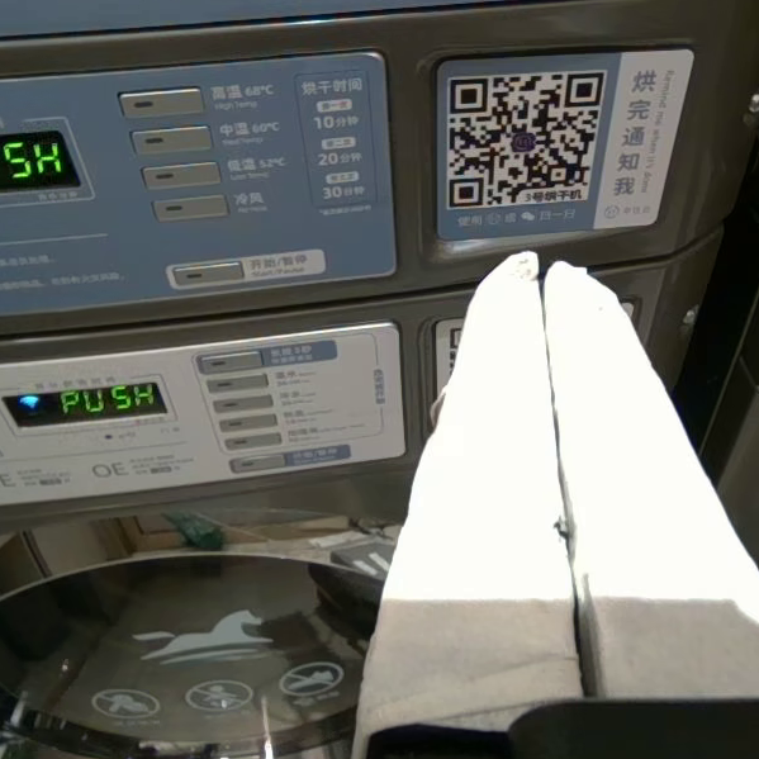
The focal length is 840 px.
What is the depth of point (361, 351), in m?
0.404
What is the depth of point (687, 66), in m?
0.327
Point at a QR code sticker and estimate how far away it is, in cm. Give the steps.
Position in the image: (522, 117)
Edges: (447, 142), (597, 137)
Size in the image = √((597 - 447)² + (142 - 137)²) = 150 px
Real size ≈ 6.3 cm
Depth = focal length × real size / size in the image = 840 × 6.3 / 150 = 35.3 cm
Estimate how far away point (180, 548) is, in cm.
52.9
